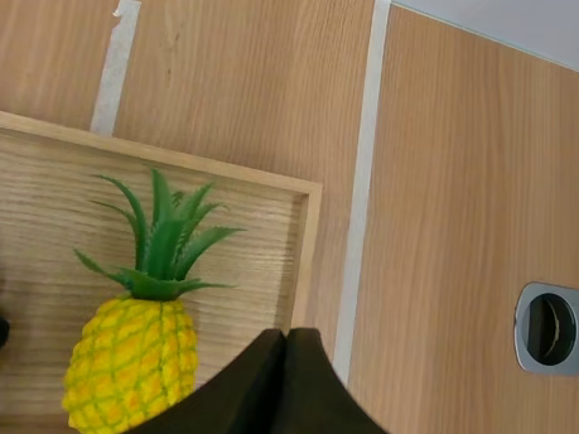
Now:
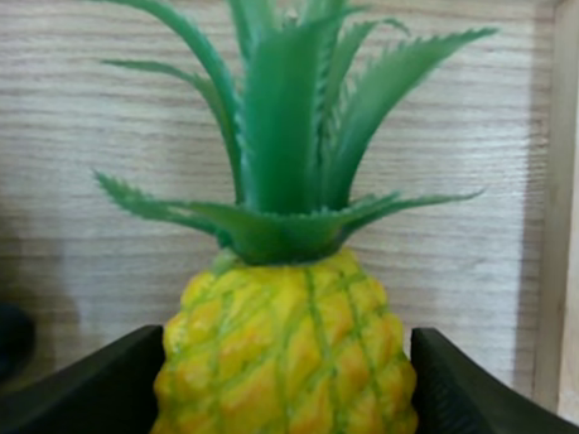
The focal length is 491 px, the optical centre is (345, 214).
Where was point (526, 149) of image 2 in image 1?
[282, 261]
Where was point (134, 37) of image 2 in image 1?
[92, 184]
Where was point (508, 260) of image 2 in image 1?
[269, 314]
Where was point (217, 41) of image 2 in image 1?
[136, 192]
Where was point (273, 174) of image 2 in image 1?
[162, 262]
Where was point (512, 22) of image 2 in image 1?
[282, 201]
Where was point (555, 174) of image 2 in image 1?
[293, 274]
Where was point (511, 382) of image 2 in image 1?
hidden
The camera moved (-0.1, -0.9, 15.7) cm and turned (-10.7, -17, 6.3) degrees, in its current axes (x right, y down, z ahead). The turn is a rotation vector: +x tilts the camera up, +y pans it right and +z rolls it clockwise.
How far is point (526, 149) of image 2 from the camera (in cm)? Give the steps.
Same point in image 1: (282, 261)
Lens distortion: small
With the camera's turn undone = (282, 261) rotated by (10.7, 17, -6.3) degrees = (429, 167)
Parallax in x = 429 - 526 = -97 px
Pixels from centre = 429 - 345 = 84 px
Depth = (focal length · move right - pixels from centre · move ahead) / parallax = (491 · (-0.1) - 84 · 15.7) / (-97) = (-49.1 - 1318.8) / (-97) = -1367.9 / (-97) = 14.1 cm
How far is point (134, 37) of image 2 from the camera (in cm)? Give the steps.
Same point in image 1: (92, 184)
Lens distortion: small
With the camera's turn undone = (92, 184) rotated by (10.7, 17, -6.3) degrees = (246, 116)
Parallax in x = 246 - 134 = 112 px
Pixels from centre = 246 - 345 = -99 px
Depth = (focal length · move right - pixels from centre · move ahead) / parallax = (491 · (-0.1) - (-99) · 15.7) / 112 = (-49.1 - (-1554.3)) / 112 = 1505.2 / 112 = 13.4 cm
